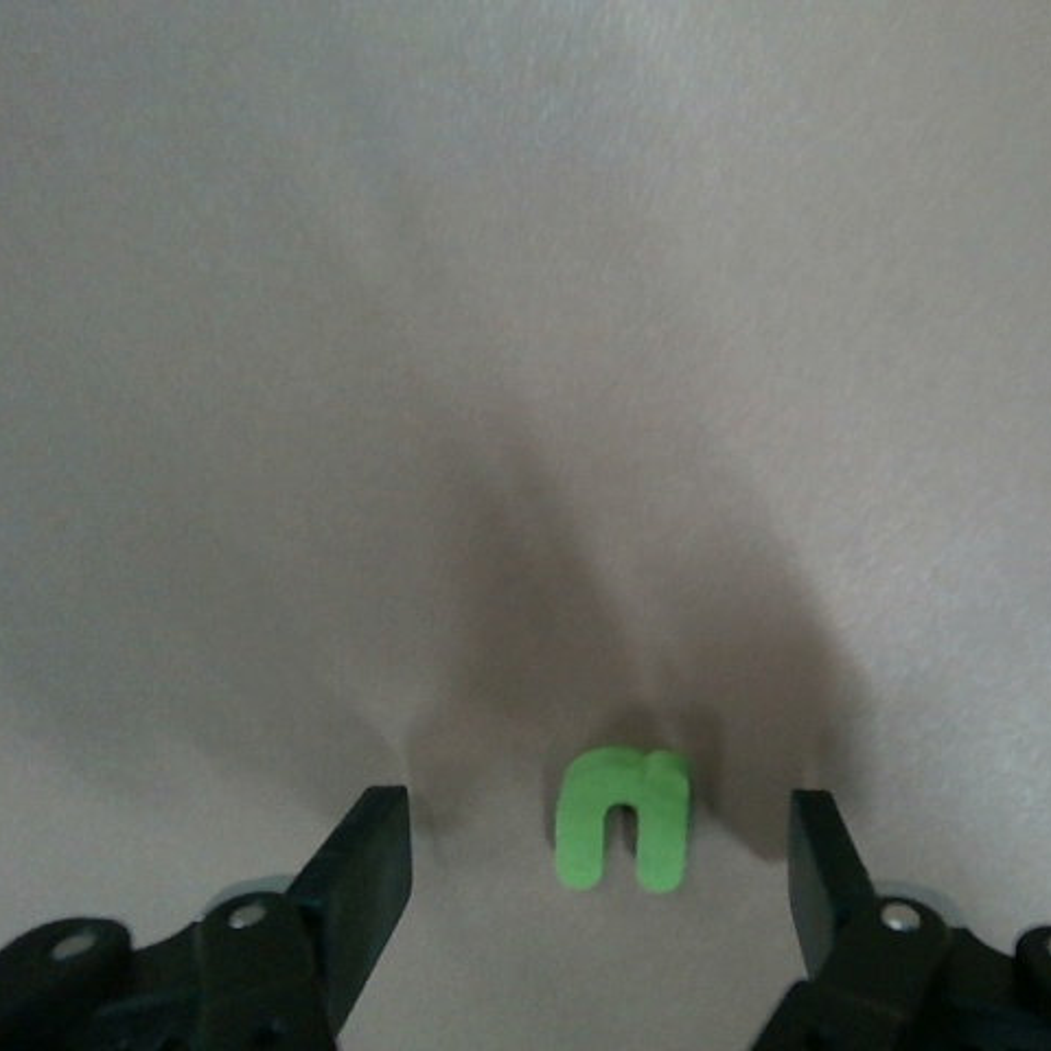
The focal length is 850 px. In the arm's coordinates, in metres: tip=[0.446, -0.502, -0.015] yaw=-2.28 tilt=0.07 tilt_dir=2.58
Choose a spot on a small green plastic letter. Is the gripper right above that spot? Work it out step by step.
Small green plastic letter: at (607, 778)
Spot straight below the gripper: (597, 855)
Error right in the picture ≈ 0.003 m
Error up in the picture ≈ 0.024 m
Picture right, in the arm's axes = (cos(yaw), sin(yaw)) = (cos(-2.28), sin(-2.28)) = (-0.651, -0.759)
Picture up, in the arm's axes = (-sin(yaw), cos(yaw)) = (0.759, -0.651)
Move = error right * picture right + error up * picture up = 0.003 * (-0.651, -0.759) + 0.024 * (0.759, -0.651) = (0.016, -0.018) m
New position = tip + move = (0.446, -0.502) + (0.016, -0.018) = (0.462, -0.520) m
Length of the move = sqrt(0.016^2 + (-0.018)^2) = 0.024 m
Lined up (within 0.02 m)? 0.024 >= 0.02, so no
